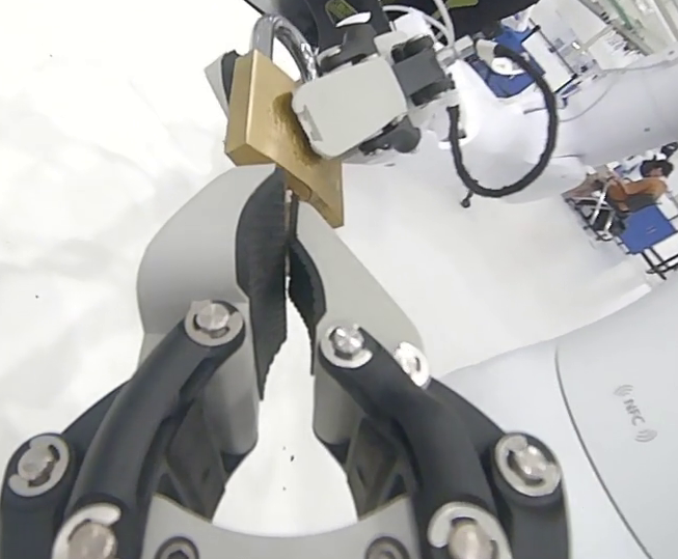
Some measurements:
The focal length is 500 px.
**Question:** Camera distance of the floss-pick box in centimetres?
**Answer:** not in view

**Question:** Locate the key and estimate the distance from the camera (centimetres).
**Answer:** [293, 203], 12.6 cm

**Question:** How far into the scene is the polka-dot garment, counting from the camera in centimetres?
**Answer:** not in frame

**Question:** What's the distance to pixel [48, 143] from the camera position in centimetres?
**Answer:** 26.2

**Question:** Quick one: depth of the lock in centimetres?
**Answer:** 12.1

